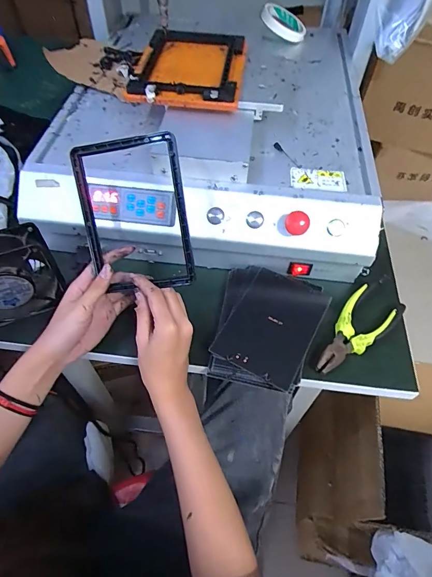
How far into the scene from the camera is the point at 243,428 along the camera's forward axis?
0.520 metres

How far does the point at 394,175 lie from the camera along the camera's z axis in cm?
164.7

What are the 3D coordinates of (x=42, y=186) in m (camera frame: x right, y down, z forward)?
(-0.221, -0.130, 0.465)

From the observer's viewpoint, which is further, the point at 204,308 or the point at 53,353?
the point at 204,308

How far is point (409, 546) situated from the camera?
0.505 m

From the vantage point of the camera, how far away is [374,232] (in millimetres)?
444

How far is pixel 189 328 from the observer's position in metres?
0.410

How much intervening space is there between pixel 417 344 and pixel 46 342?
147.1cm

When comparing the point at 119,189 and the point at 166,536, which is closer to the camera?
the point at 166,536

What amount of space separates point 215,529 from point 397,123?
1.592 m

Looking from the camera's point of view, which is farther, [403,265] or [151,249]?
[403,265]

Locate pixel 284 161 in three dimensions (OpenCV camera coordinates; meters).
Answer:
(0.092, -0.170, 0.487)

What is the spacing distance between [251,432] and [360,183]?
1.199ft

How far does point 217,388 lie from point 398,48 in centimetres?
62.4

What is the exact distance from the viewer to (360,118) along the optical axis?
0.579 meters

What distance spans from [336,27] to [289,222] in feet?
1.883

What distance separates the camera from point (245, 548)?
32.2 centimetres

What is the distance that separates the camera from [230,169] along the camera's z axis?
1.465 feet

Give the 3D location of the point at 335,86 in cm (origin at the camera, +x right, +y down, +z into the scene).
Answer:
(20.3, -34.0, 61.5)

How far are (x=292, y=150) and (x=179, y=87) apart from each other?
17.1cm

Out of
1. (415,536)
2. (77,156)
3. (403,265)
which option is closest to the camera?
(77,156)

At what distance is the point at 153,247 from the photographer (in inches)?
19.82

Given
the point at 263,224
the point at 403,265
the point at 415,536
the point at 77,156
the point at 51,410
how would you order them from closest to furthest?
the point at 77,156 → the point at 263,224 → the point at 415,536 → the point at 51,410 → the point at 403,265
